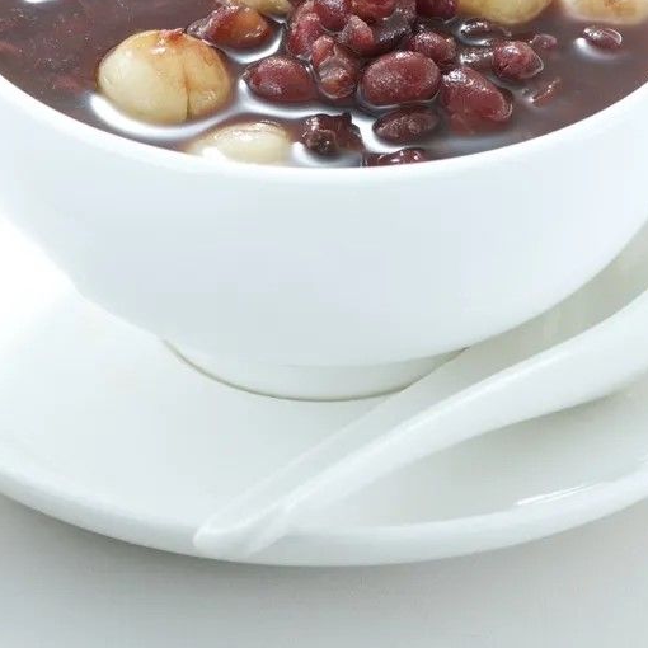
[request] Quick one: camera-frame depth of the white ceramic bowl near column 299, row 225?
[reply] Around 430 mm
